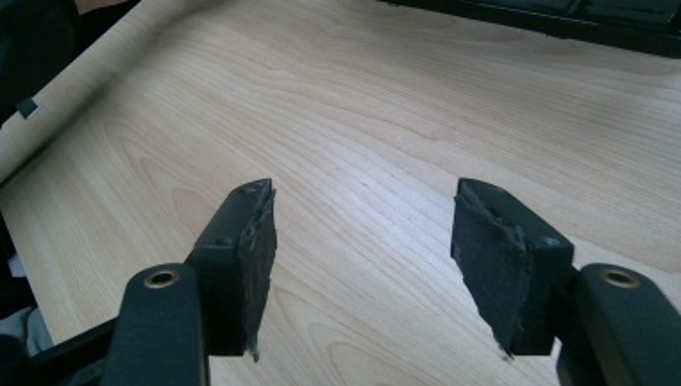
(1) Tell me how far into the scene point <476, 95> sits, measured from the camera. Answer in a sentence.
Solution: In camera coordinates, point <476, 95> has a depth of 9.5 inches.
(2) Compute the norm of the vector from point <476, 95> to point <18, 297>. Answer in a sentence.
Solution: From point <476, 95> to point <18, 297> it is 16.5 inches.
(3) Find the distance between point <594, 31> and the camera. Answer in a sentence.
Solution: Along the camera's viewing axis, point <594, 31> is 9.0 inches out.
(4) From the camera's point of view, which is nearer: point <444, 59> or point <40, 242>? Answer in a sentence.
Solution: Between point <444, 59> and point <40, 242>, the one closer to the camera is point <444, 59>.
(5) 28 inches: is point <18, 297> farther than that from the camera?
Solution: no
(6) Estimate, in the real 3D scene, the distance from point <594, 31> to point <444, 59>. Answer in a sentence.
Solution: Between point <594, 31> and point <444, 59>, the distance is 3.4 inches.
